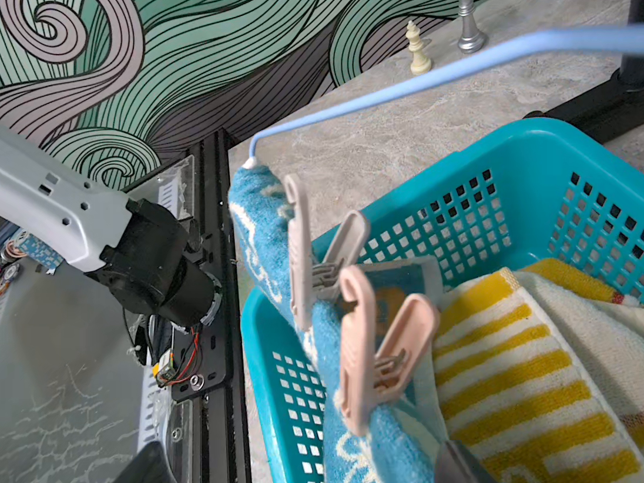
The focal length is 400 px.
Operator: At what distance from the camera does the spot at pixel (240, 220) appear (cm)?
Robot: 19.9 cm
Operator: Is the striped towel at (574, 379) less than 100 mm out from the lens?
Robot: no
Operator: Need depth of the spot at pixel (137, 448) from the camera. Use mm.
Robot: 404 mm
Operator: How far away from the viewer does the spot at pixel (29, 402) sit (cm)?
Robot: 50.6 cm
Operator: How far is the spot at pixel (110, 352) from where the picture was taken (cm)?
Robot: 49.2 cm
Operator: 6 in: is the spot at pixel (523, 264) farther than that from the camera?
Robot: yes
